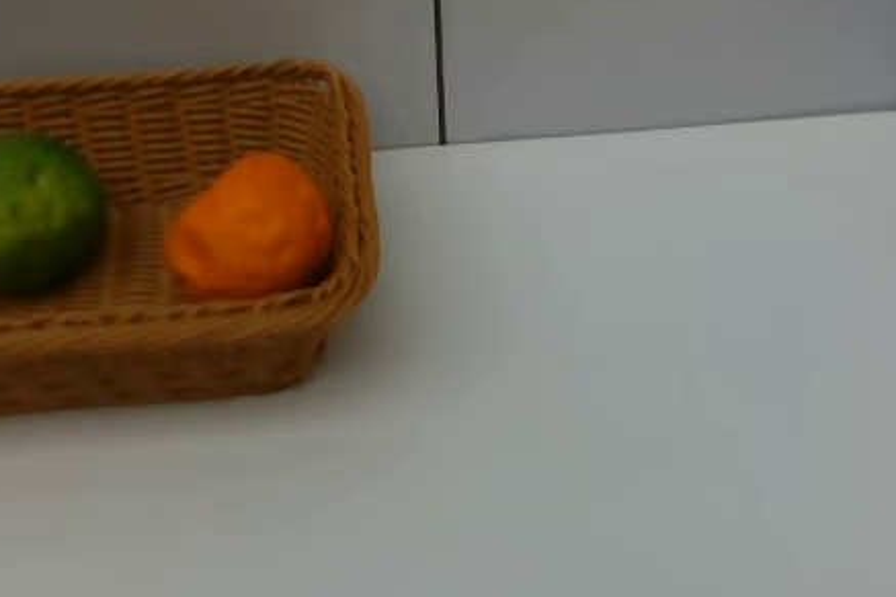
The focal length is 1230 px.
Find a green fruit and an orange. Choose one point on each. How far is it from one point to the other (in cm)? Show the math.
Green fruit: pixel (15, 218), depth ≈ 55.2 cm
Orange: pixel (251, 239), depth ≈ 51.4 cm
Gap in the image plane ≈ 11.1 cm
Depth gap = 55.2 - 51.4 = 3.8 cm
Distance = √(gap in the image plane² + depth gap²) = √(11.1² + 3.8²) = 11.7 cm
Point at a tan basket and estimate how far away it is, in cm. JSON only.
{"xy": [119, 337], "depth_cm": 48.6}
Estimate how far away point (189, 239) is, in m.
0.522
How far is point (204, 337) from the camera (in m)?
0.491
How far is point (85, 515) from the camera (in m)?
0.510
